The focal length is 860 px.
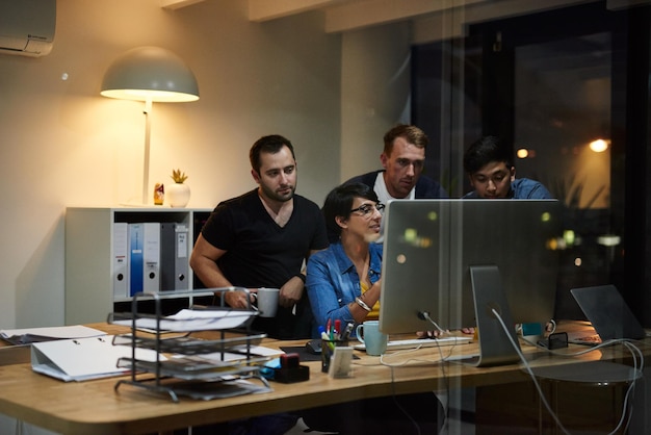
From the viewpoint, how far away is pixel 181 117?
4473 mm

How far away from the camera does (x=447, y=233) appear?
2105mm

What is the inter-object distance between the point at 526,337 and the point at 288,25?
10.7 ft

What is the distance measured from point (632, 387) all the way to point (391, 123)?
8.36 feet

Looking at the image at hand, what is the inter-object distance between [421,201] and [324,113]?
2890 millimetres

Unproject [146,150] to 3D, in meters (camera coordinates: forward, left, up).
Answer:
(4.21, 0.87, 0.33)

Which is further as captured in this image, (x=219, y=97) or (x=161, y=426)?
(x=219, y=97)

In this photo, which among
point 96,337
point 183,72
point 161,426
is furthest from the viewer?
point 183,72

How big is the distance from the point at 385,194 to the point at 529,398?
3.62ft

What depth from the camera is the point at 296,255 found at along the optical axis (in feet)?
11.4

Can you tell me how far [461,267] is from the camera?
2105 mm

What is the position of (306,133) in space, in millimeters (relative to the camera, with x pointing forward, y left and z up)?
(4945, 110, 479)

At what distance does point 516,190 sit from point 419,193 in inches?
20.7

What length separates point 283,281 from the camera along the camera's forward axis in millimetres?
3473

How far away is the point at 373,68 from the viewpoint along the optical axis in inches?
185

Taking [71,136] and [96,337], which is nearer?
[96,337]

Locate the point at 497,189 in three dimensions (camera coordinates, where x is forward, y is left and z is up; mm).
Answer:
(1986, -395, 63)

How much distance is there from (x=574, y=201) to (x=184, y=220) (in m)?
2.68

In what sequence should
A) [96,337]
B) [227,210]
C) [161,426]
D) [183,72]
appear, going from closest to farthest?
[161,426]
[96,337]
[227,210]
[183,72]

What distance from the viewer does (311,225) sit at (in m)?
3.47

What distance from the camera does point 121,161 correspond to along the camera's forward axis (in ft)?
13.8

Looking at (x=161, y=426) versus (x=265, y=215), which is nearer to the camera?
(x=161, y=426)

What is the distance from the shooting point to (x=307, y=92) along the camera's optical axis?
16.3 ft
